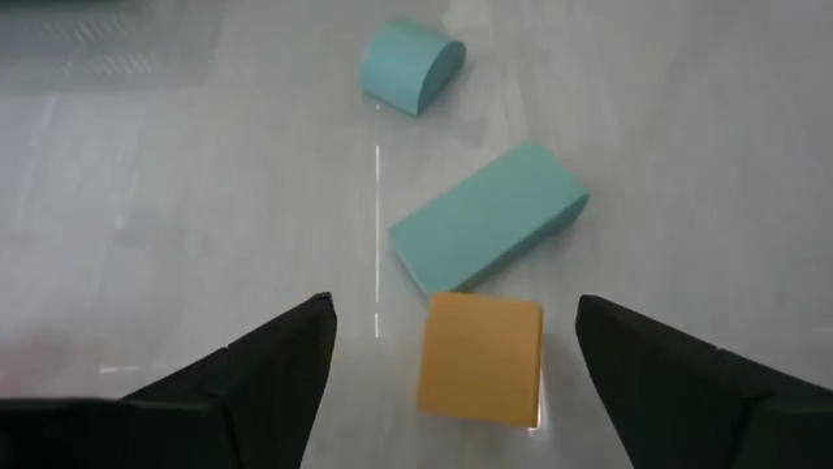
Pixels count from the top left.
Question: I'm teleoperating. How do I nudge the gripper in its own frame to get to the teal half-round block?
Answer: Left 14 mm, up 62 mm and forward 72 mm.

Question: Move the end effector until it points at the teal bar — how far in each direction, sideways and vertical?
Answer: Right 12 mm and up 16 mm.

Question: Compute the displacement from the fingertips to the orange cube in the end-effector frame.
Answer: Right 5 mm, down 8 mm and back 10 mm.

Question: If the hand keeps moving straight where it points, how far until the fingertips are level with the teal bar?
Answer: 33 mm.

